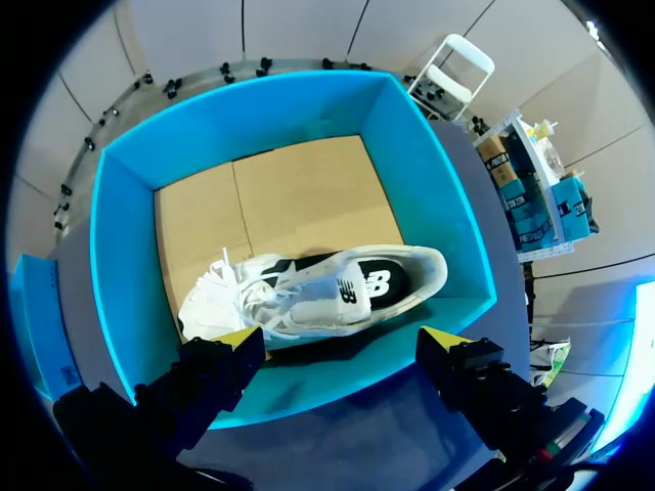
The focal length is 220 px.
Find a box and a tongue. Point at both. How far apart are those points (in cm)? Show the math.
Box: pixel (249, 118), depth ≈ 20.6 cm
Tongue: pixel (335, 299), depth ≈ 17.9 cm
Difference in the image plane ≈ 22.7 cm
Depth difference = 20.6 − 17.9 = 2.7 cm
Straight-line distance = √(difference in the image plane² + depth difference²) = √(22.7² + 2.7²) = 22.9 cm
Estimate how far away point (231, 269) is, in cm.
18.2
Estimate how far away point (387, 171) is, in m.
0.299
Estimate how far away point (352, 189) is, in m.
0.311
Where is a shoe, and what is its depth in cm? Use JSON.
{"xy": [310, 299], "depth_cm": 18.0}
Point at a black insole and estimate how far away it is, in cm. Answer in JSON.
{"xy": [387, 280], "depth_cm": 25.1}
